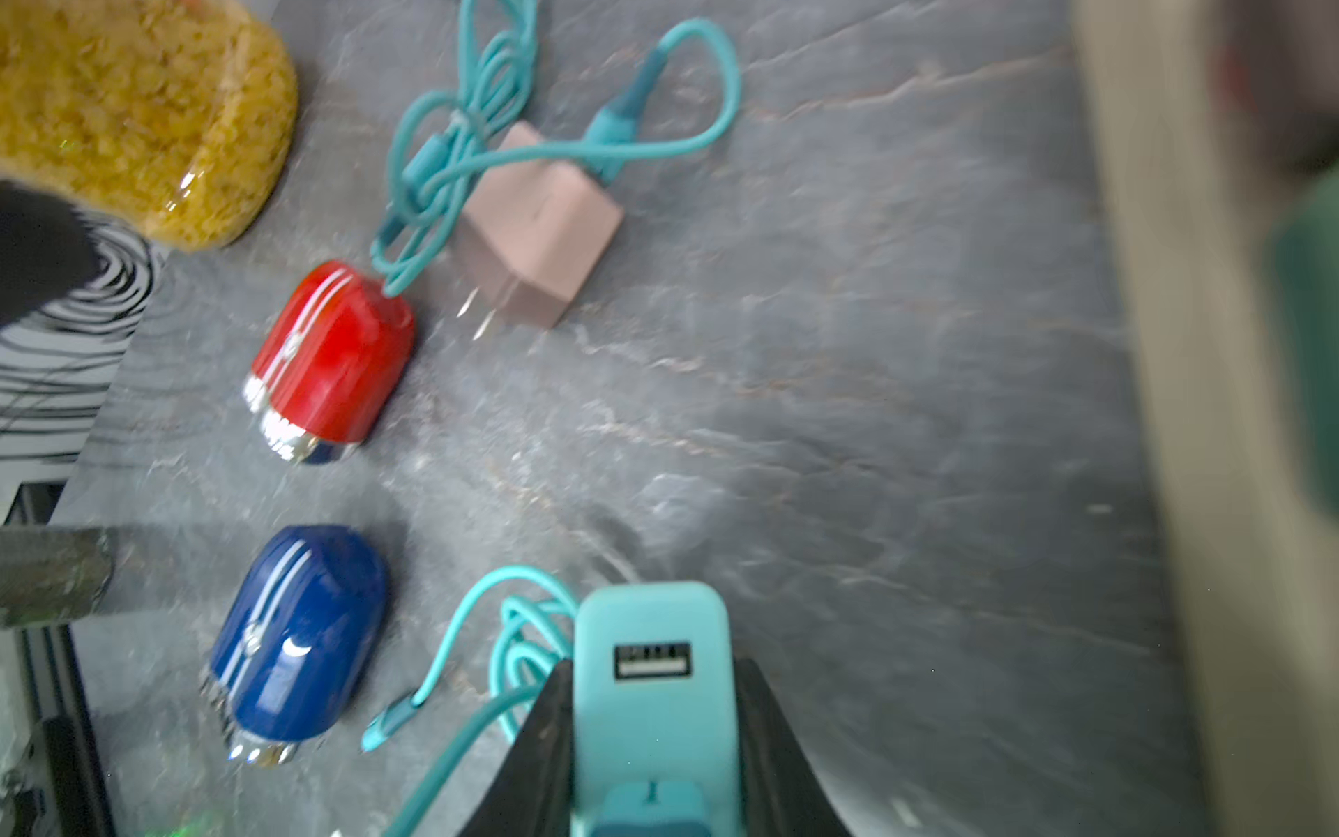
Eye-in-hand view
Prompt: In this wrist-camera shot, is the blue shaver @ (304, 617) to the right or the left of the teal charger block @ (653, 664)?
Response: left

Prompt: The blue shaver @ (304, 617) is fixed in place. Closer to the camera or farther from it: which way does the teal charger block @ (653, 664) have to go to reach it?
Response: farther

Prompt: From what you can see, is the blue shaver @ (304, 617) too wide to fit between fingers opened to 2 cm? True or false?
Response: true

